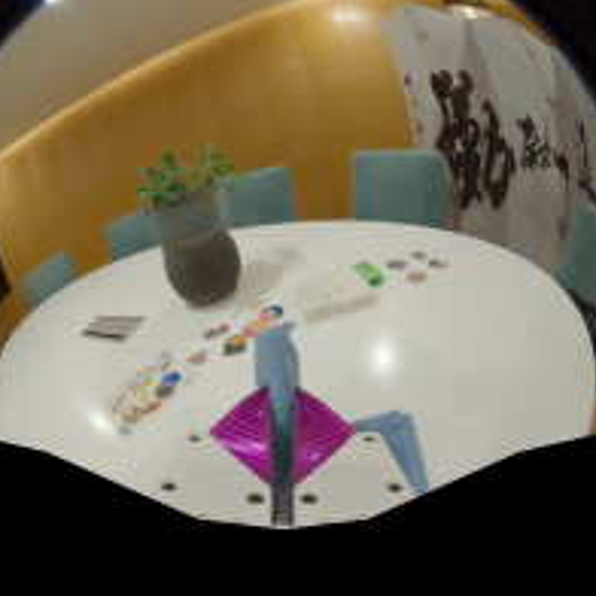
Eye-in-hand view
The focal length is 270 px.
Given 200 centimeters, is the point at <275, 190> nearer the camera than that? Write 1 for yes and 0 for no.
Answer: 1
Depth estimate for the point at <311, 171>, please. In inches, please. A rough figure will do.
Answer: roughly 95 inches
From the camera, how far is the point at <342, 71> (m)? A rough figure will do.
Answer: roughly 1.69 meters
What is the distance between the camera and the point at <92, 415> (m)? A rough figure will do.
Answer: roughly 0.39 meters
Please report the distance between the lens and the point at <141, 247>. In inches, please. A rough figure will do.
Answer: roughly 60 inches
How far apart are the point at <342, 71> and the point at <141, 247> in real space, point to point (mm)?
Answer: roughly 2240 millimeters
